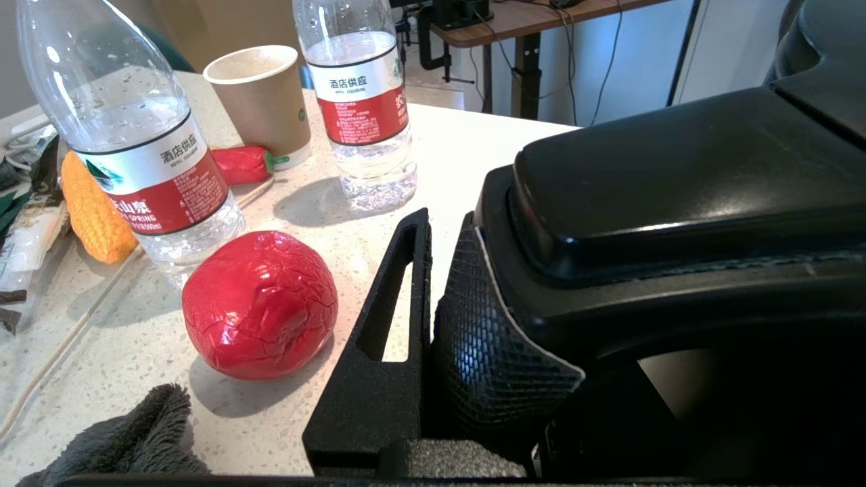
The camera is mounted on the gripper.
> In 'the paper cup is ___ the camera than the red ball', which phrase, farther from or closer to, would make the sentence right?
Farther from
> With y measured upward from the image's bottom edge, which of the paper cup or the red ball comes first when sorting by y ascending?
The red ball
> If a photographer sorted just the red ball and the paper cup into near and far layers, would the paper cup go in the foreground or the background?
The background
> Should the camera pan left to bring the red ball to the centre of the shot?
Yes
